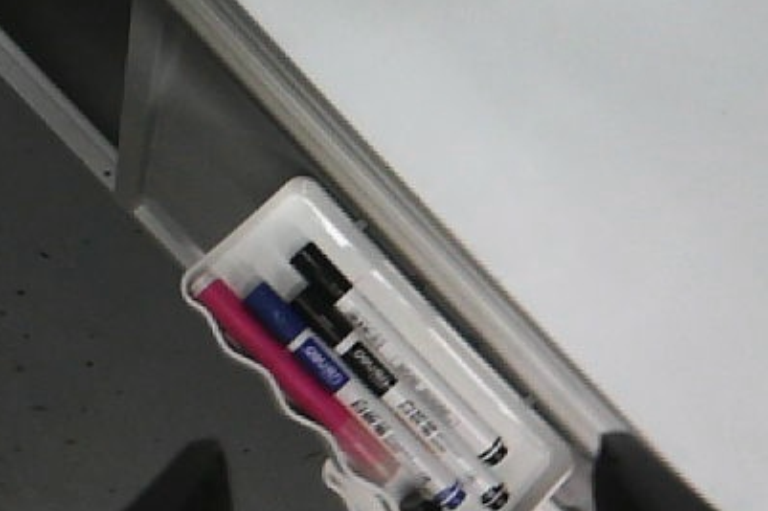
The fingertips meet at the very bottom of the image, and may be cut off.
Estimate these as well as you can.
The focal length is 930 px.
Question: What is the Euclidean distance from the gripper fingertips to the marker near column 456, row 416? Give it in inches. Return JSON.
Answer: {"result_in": 13.7}

